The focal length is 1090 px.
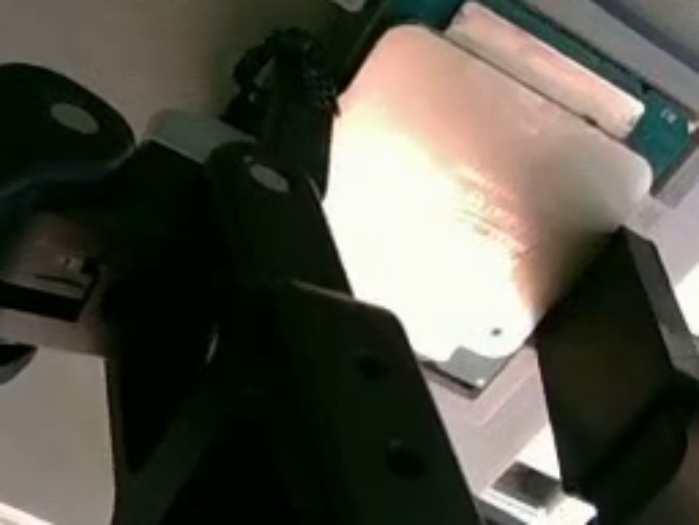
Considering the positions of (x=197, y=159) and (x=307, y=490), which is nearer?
(x=307, y=490)

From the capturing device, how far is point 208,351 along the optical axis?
0.350 ft

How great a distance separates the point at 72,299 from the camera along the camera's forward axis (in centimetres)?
10.8

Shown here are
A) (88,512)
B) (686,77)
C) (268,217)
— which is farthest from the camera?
(88,512)

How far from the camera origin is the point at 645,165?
0.147 m

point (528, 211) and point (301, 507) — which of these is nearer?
point (301, 507)

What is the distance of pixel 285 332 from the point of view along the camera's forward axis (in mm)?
90

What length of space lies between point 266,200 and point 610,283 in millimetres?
60

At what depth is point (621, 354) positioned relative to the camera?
0.142 metres

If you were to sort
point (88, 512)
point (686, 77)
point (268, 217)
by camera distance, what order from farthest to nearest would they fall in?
point (88, 512), point (686, 77), point (268, 217)

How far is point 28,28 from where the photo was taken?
15.1cm

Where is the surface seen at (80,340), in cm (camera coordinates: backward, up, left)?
(-10.9, -0.8, 2.7)

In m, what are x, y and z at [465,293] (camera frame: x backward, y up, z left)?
(-0.159, -0.005, -0.017)

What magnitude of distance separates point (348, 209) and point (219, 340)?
0.056 metres

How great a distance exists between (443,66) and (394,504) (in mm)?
75

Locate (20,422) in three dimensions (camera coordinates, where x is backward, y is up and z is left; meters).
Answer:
(-0.189, -0.028, 0.057)

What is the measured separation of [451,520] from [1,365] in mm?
51

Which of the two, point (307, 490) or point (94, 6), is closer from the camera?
point (307, 490)

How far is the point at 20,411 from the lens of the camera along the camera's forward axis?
0.188 metres

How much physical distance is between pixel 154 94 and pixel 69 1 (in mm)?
17

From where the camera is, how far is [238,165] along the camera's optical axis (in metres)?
0.116

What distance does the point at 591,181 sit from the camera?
149 mm
